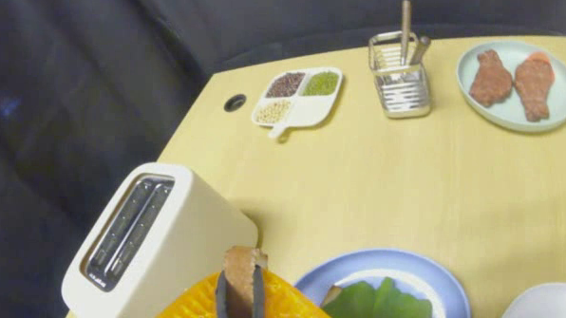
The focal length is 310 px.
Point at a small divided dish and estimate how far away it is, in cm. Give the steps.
Pixel: (280, 111)
Endpoints: (250, 115), (341, 84)
Size in the image = √((341 − 250)² + (115 − 84)²) = 96 px
Actual size ≈ 18.0 cm
Distance = focal length × actual size / size in the image = 310 × 18.0 / 96 = 58.1 cm
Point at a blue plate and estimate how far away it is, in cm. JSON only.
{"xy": [424, 279], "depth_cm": 24.8}
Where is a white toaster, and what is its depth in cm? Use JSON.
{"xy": [162, 234], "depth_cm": 27.0}
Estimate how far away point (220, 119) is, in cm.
66.8
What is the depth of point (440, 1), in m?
0.471
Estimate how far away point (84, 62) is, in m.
0.732
